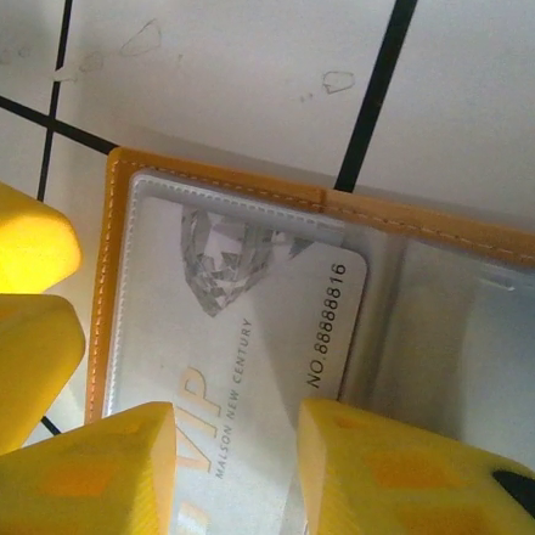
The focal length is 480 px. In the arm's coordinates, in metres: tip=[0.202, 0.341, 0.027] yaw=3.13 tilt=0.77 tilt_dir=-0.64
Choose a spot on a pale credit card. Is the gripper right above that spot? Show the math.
Pale credit card: at (251, 316)
Spot straight below the gripper: (259, 412)
Error right in the image ≈ -0.001 m
Error up in the image ≈ 0.020 m
Image right, in the arm's axes = (cos(yaw), sin(yaw)) = (cos(3.13), sin(3.13)) = (-1.000, 0.012)
Image up, in the arm's axes = (-sin(yaw), cos(yaw)) = (-0.012, -1.000)
Move = error right · image right + error up · image up = -0.001 · (-1.000, 0.012) + 0.020 · (-0.012, -1.000) = (0.001, -0.020) m
Goal = tip + move = (0.202, 0.341) + (0.001, -0.020) = (0.203, 0.321) m
Length of the move = √(0.001² + (-0.020)²) = 0.02002 m
Lined up (within 0.02 m)? 0.02002 ≥ 0.02, so no
